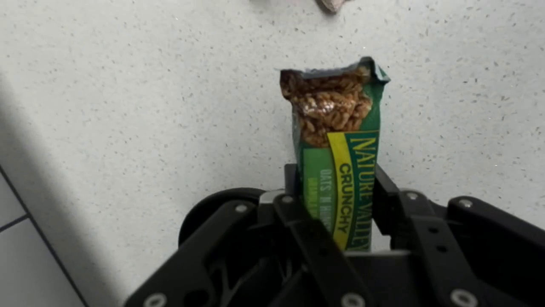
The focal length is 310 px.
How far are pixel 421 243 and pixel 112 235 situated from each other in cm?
36.8

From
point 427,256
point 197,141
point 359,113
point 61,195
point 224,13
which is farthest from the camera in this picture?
point 61,195

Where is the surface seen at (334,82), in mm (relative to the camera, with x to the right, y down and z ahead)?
(27, -32, 141)

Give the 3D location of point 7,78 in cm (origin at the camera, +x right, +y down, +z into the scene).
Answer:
(-28.7, -8.1, 33.6)

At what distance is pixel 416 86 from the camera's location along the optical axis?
25.2 cm

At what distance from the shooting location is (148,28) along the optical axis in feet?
0.94

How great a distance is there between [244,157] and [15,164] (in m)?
0.28

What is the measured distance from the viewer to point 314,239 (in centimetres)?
9.6

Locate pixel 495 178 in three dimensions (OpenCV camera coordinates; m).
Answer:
(0.184, 0.021, 0.260)

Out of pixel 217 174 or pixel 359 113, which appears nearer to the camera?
pixel 359 113

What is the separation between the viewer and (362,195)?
14.9 cm

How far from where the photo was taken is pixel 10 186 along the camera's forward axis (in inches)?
14.89

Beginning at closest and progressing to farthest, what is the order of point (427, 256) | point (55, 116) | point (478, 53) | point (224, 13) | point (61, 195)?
point (427, 256), point (478, 53), point (224, 13), point (55, 116), point (61, 195)

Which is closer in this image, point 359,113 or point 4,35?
point 359,113

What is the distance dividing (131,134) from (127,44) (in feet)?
0.29

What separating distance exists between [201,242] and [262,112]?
19.6cm

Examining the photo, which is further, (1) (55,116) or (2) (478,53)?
(1) (55,116)

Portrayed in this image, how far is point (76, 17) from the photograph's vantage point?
0.30m

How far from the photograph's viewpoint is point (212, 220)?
0.11 metres

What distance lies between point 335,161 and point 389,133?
0.466 feet

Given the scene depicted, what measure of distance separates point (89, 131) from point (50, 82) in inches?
2.51

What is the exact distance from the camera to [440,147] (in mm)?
261

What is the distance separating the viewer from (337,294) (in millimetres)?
73
